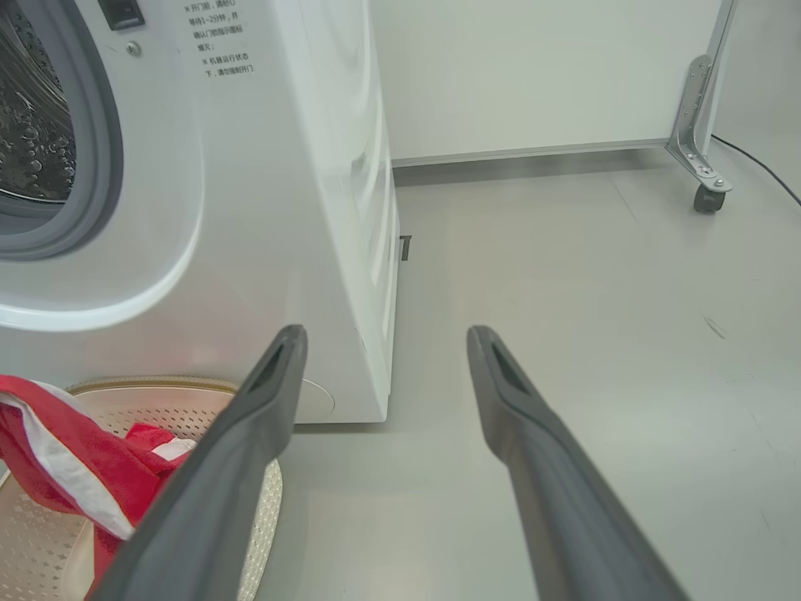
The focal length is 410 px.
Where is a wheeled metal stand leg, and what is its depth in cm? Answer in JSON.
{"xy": [683, 147], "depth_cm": 76.2}
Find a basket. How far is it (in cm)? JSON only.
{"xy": [8, 556], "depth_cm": 37.9}
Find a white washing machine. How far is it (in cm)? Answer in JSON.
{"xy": [116, 201], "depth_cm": 31.1}
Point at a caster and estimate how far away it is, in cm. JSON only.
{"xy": [709, 199], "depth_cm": 68.6}
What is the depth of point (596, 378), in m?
0.52
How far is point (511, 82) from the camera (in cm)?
73.2
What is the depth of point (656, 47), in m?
0.66
